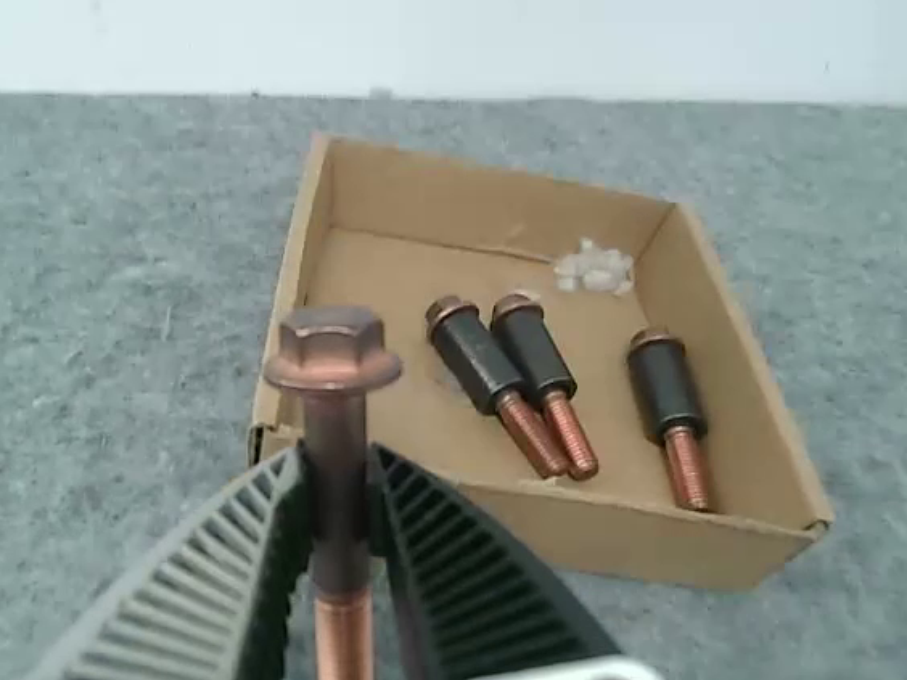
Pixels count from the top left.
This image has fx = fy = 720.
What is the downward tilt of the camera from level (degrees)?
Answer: 40
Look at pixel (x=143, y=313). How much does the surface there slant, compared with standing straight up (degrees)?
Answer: 90
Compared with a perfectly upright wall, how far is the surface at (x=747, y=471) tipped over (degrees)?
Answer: 8
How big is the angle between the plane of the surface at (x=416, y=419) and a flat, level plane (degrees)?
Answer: 1
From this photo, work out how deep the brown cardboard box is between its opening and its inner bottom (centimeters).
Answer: 4.0
